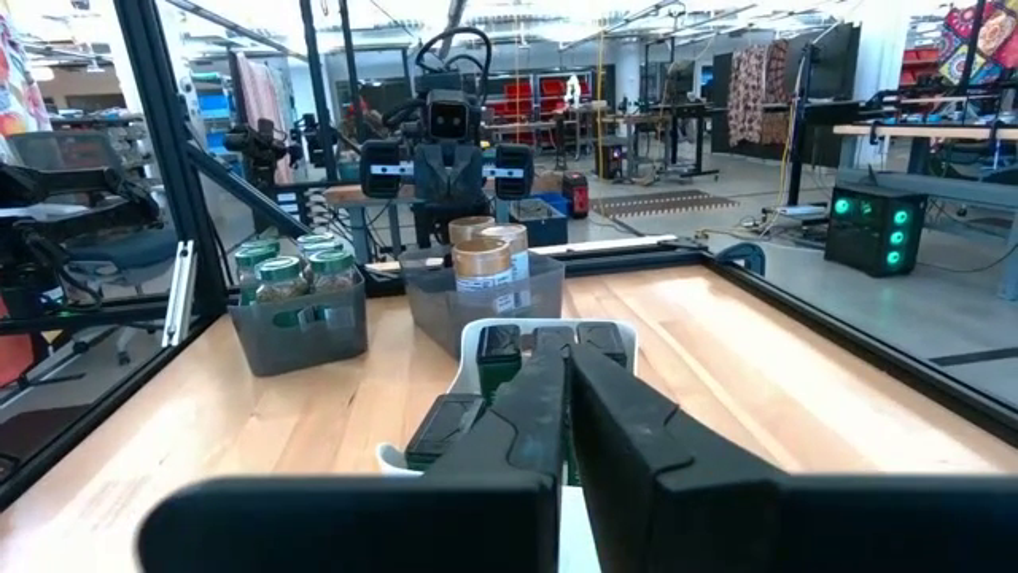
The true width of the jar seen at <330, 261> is 0.042 m.
